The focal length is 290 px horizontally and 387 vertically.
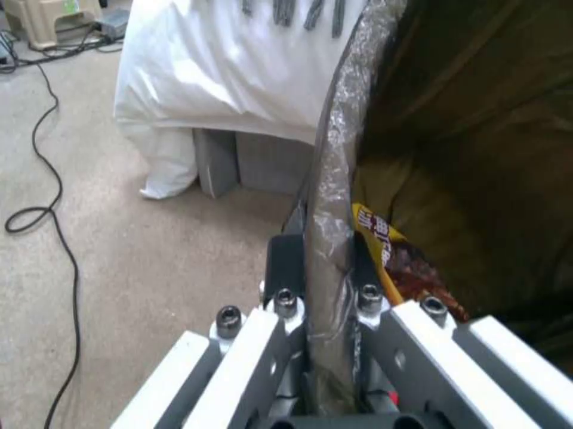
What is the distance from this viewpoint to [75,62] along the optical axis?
1365 mm

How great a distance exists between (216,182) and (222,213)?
7.0cm

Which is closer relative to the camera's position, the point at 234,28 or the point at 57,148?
the point at 234,28

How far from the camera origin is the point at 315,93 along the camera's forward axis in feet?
1.78

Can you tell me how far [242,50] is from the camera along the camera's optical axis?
555 mm

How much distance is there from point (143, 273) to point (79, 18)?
144.6cm

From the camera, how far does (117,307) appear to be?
624 mm

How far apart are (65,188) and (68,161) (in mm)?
109

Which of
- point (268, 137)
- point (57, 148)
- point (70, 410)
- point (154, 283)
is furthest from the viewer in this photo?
point (57, 148)

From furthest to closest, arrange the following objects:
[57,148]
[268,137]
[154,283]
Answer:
[57,148], [268,137], [154,283]

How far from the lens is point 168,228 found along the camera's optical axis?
76.4 cm

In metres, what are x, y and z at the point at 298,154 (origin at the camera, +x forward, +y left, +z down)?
(0.778, -0.032, -0.118)

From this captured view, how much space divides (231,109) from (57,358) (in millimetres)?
496

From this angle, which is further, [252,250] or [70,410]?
[252,250]

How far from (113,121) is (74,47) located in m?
0.68

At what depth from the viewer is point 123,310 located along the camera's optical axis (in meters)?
0.62

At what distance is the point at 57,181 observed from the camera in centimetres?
86.2

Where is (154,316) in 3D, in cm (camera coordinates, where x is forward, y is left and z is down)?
(61.6, 27.5, 16.0)

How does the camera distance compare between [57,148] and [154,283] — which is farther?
[57,148]

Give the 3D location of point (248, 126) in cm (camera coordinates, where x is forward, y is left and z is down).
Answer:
(65.5, 8.2, -14.6)

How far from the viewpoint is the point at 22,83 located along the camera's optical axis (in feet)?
3.97

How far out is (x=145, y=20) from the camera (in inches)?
23.13

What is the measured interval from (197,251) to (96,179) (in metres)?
0.40
